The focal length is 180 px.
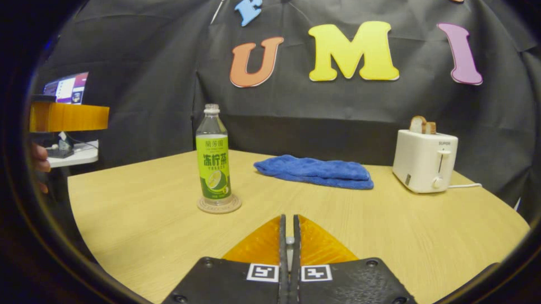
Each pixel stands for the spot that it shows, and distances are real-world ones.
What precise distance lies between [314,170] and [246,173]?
21.3cm

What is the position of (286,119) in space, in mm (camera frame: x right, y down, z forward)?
(66, -157, 748)

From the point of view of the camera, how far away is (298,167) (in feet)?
1.862

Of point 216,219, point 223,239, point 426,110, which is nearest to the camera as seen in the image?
point 223,239

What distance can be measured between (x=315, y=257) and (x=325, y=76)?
0.715 m

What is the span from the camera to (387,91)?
0.509 metres

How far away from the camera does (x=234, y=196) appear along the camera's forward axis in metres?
0.381

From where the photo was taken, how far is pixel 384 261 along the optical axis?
0.511 feet

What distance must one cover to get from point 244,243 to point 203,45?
126.5 cm

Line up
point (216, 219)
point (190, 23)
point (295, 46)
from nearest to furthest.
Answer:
point (216, 219) → point (295, 46) → point (190, 23)

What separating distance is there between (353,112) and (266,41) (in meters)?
0.609

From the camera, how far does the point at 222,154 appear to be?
32.1 cm

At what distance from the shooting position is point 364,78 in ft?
1.805

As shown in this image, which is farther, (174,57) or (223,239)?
(174,57)

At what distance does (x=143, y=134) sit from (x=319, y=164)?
2.907 feet

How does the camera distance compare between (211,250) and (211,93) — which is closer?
(211,250)

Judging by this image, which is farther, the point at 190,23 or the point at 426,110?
the point at 190,23

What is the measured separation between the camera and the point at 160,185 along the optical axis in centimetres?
41.6

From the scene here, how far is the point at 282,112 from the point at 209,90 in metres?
0.511

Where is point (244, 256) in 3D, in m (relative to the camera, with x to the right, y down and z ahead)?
(-0.018, 0.070, 0.089)

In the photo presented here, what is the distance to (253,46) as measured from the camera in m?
0.803

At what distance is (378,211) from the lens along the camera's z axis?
0.296 meters

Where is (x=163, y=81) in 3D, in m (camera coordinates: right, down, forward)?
(-0.626, -0.432, 0.816)
